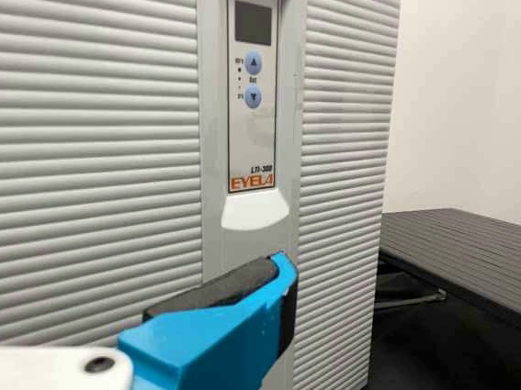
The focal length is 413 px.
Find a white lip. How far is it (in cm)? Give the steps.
Location: (254, 212)
Opposite edges: (251, 192), (257, 229)
Span in the image = √((257 − 251)² + (229 − 192)²) = 37 px
Real span ≈ 2.3 cm
Distance = focal length × real span / span in the image = 413 × 2.3 / 37 = 25.7 cm
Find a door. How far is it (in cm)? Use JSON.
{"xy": [72, 173], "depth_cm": 18.3}
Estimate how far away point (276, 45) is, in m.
0.239
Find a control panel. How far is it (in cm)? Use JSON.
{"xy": [252, 118], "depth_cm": 23.8}
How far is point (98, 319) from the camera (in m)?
0.203
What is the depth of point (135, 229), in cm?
20.5
